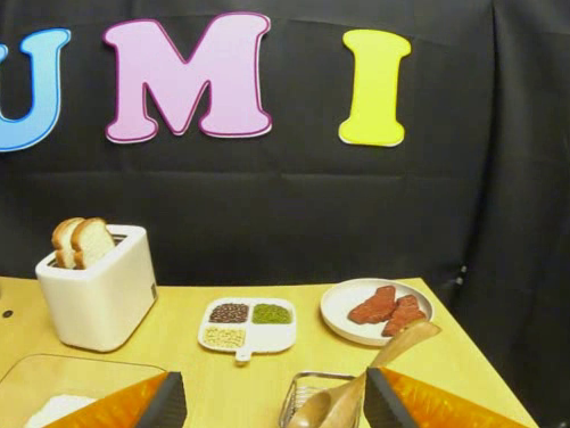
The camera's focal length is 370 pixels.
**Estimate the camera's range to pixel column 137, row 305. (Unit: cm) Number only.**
57.7

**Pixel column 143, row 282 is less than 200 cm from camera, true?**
Yep.

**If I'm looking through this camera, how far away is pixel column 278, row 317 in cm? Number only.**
61.4

